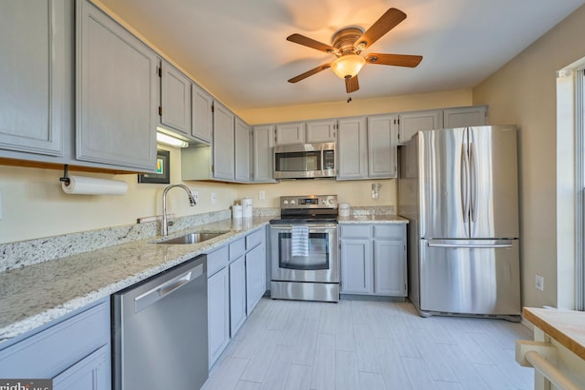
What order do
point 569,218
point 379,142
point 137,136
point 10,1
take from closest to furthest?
point 10,1
point 137,136
point 569,218
point 379,142

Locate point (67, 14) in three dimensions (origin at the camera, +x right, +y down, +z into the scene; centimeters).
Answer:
(-99, -79, 104)

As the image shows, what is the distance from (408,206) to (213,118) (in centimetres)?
230

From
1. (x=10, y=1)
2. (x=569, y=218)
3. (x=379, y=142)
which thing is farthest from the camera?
(x=379, y=142)

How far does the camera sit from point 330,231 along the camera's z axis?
2691mm

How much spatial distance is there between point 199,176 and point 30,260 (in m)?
1.29

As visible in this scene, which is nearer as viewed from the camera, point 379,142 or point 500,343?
point 500,343

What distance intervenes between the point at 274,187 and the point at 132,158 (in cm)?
225

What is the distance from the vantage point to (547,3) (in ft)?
5.29

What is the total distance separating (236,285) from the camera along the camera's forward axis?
6.43 feet

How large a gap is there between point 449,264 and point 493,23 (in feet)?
6.68

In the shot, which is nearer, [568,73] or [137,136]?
[137,136]

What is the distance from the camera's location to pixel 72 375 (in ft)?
2.38

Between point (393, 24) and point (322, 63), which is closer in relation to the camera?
point (393, 24)

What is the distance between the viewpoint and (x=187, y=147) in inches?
89.3

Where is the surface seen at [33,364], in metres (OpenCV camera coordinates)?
(-0.71, 0.47, 0.64)

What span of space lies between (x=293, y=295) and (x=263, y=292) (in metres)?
0.36

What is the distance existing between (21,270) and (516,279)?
3.50 metres

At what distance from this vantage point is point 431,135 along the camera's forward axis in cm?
229

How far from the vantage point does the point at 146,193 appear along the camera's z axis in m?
1.87

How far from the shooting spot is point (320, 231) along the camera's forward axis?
2.71m

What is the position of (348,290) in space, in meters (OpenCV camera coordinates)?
(0.64, 1.11, 2.70)

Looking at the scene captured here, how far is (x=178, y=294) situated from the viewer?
121 cm
